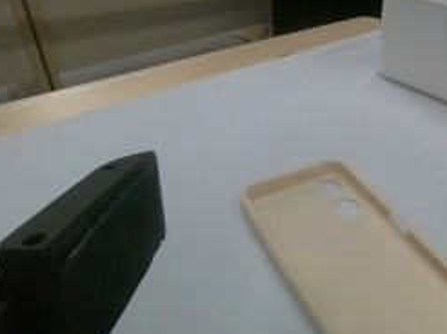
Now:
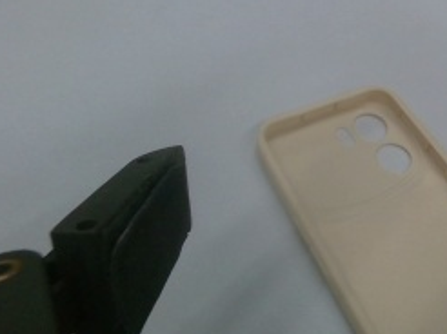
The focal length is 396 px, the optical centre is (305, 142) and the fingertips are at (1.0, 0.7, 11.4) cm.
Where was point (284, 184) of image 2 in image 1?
[261, 227]
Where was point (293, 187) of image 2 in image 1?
[268, 229]
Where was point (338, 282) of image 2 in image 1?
[301, 291]
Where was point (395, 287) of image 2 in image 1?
[346, 294]
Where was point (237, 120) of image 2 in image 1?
[227, 188]
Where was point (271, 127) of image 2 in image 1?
[252, 189]
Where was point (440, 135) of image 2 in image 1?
[384, 191]
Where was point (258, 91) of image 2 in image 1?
[244, 169]
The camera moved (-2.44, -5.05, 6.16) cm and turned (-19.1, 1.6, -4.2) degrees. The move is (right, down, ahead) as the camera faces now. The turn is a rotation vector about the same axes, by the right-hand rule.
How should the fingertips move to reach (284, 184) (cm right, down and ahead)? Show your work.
Same point in image 1: (261, 227)
Lens distortion: small
With the camera's turn undone = (261, 227) rotated by (19.1, -1.6, 4.2) degrees = (249, 90)
Disparity in y = 90 - 184 = -94 px
Pixels from centre = 90 - 142 = -52 px
Depth = (focal length * move down - pixels from centre * move ahead) / disparity = (396 * (-5.05) - (-52) * 6.16) / (-94) = (-1999.8 - (-320.32)) / (-94) = -1679.48 / (-94) = 17.9 cm
Right of the camera = (x - centre x) * depth / focal length = (284 - 305) * 17.9 / 396 = -0.9 cm
Down from the camera = (y - centre y) * depth / focal length = (184 - 142) * 17.9 / 396 = 1.9 cm
Offset = (right, down, depth) - fingertips = (-0.9, 1.9, 17.9) - (1.0, 0.7, 11.4) = (-1.9, 1.2, 6.5) cm
If I closed now, would that point be between the fingertips? no
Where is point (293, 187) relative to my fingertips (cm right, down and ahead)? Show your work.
Same point in image 1: (268, 229)
Lens distortion: small
With the camera's turn undone = (268, 229) rotated by (19.1, -1.6, 4.2) degrees = (256, 92)
Disparity in y = 92 - 187 = -95 px
Pixels from centre = 92 - 142 = -50 px
Depth = (focal length * move down - pixels from centre * move ahead) / disparity = (396 * (-5.05) - (-50) * 6.16) / (-95) = (-1999.8 - (-308)) / (-95) = -1691.8 / (-95) = 17.8 cm
Right of the camera = (x - centre x) * depth / focal length = (293 - 305) * 17.8 / 396 = -0.5 cm
Down from the camera = (y - centre y) * depth / focal length = (187 - 142) * 17.8 / 396 = 2.0 cm
Offset = (right, down, depth) - fingertips = (-0.5, 2.0, 17.8) - (1.0, 0.7, 11.4) = (-1.5, 1.3, 6.4) cm
If I closed now, would that point be between the fingertips? no
